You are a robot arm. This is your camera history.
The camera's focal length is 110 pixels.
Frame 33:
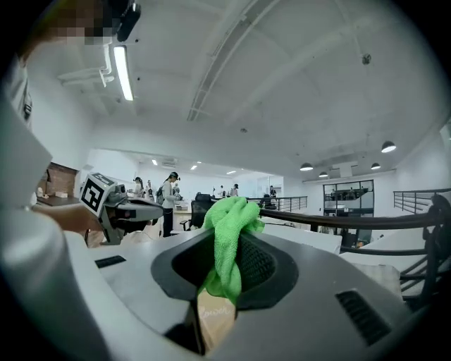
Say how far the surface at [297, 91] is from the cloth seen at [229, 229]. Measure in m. About 3.24m
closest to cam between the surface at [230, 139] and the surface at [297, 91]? The surface at [297, 91]
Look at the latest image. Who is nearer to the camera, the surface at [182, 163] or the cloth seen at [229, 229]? The cloth seen at [229, 229]
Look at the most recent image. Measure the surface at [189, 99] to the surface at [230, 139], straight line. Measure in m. About 1.75m
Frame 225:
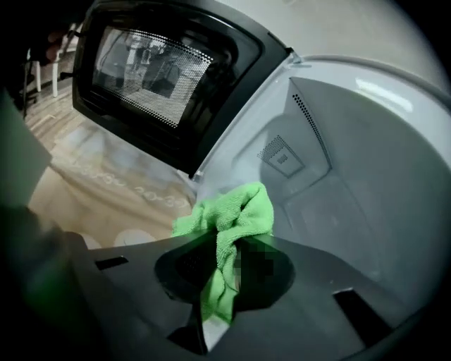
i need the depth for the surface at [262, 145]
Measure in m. About 0.18m
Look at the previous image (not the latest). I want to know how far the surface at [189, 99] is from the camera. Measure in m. About 2.28m
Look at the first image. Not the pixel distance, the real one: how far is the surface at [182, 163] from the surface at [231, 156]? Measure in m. About 2.99m
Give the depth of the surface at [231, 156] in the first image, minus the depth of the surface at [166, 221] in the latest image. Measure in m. 3.37m
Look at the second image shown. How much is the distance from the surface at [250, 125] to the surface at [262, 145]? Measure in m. About 0.06m
